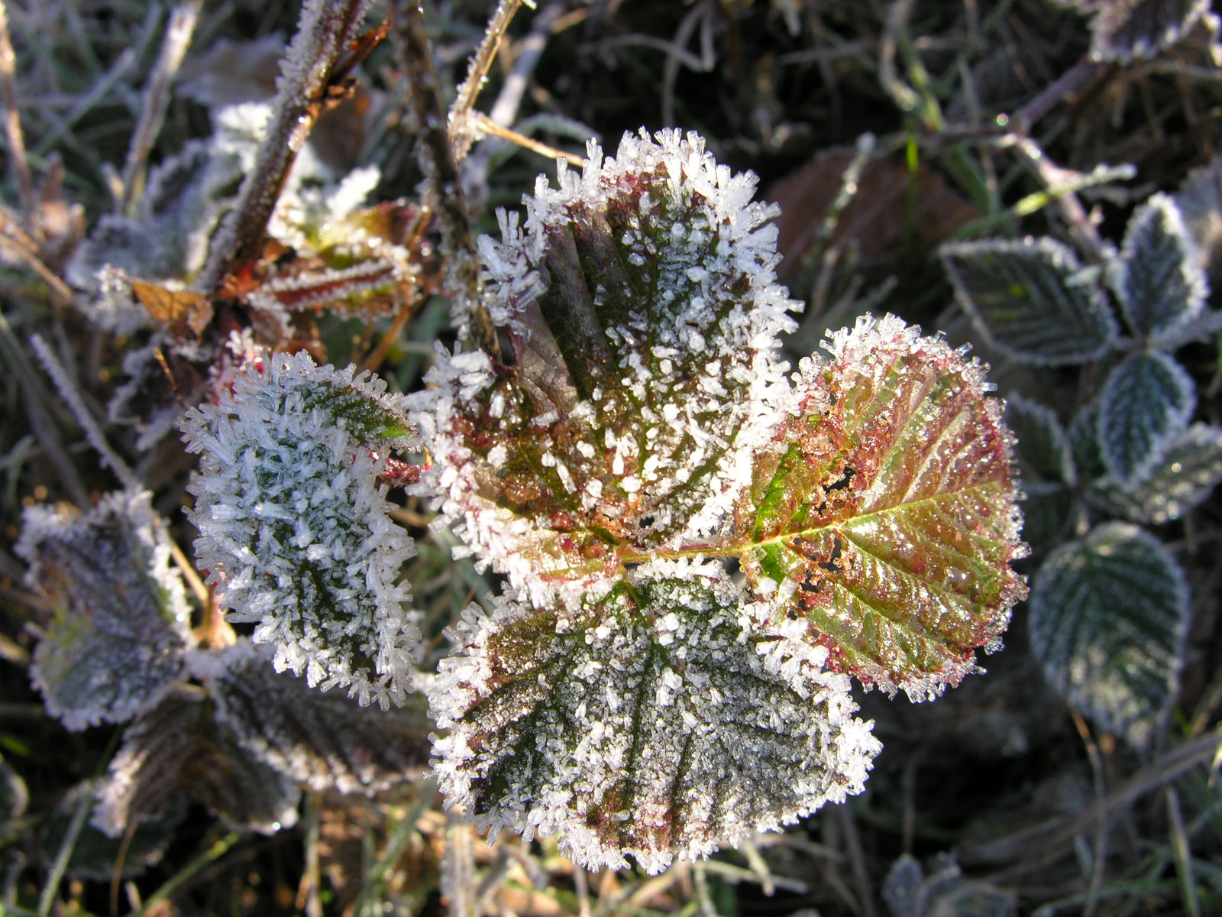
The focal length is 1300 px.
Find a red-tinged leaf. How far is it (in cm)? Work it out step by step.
Position in the image: (890, 511)
Edge pixels: (871, 321), (912, 695)
Apparent size = sqrt((912 - 871)^2 + (695 - 321)^2) = 376 px
Real size ≈ 3.5 cm
Distance from the camera = focal length * real size / apparent size = 1300 * 3.5 / 376 = 12.1 cm
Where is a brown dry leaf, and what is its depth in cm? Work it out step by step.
Position in the image: (865, 211)
Edge pixels: (777, 218), (975, 208)
Apparent size = sqrt((975 - 777)^2 + (218 - 208)^2) = 198 px
Real size ≈ 3.1 cm
Distance from the camera = focal length * real size / apparent size = 1300 * 3.1 / 198 = 20.4 cm
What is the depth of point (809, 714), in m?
0.12
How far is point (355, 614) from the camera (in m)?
0.11
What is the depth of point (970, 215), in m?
0.20
